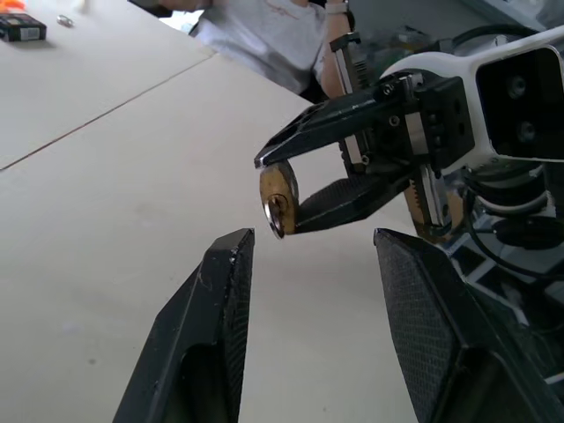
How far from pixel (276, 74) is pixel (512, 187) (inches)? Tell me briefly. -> The vector from pixel (512, 187) to pixel (276, 74) has a length of 31.7 inches.
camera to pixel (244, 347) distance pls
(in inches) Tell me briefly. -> Pixel (244, 347) appears at a camera distance of 3.0 inches.
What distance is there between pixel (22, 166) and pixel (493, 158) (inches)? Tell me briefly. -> The Euclidean distance from pixel (22, 166) to pixel (493, 158) measures 11.2 inches.
